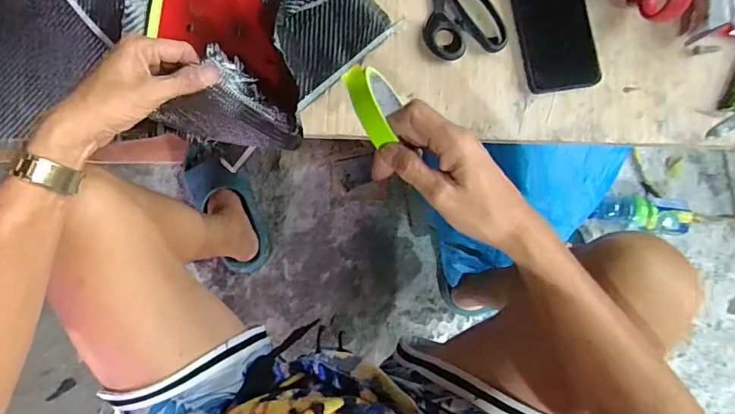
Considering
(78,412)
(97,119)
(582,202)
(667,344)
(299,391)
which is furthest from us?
(78,412)

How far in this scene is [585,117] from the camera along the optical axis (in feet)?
1.715

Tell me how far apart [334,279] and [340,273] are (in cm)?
1.7

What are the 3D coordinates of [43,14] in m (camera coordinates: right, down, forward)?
(-0.374, -0.221, 0.519)

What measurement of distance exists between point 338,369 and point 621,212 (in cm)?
58.3

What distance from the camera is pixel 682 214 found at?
2.675 ft

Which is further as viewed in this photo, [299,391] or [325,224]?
[325,224]

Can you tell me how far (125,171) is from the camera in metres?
0.902

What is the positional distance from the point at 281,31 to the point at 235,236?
384 millimetres

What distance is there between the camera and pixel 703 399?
84.7 centimetres

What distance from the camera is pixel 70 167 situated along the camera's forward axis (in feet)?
1.207

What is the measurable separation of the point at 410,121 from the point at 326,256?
0.553 meters

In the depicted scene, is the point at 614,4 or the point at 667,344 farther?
the point at 614,4

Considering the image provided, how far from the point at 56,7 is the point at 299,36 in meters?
0.287

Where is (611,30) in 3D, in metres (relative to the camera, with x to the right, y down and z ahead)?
(0.272, -0.198, 0.531)

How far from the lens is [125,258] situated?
0.454 meters

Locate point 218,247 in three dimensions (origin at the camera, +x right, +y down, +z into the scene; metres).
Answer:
(-0.227, 0.060, 0.720)

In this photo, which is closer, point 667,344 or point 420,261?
point 667,344

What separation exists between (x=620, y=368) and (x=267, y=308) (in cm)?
64.4

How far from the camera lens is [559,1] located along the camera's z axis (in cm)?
52.2

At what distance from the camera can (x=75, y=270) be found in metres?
0.427

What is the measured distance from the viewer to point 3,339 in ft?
1.109

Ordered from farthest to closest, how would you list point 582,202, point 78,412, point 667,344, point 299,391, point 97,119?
point 78,412, point 582,202, point 299,391, point 667,344, point 97,119
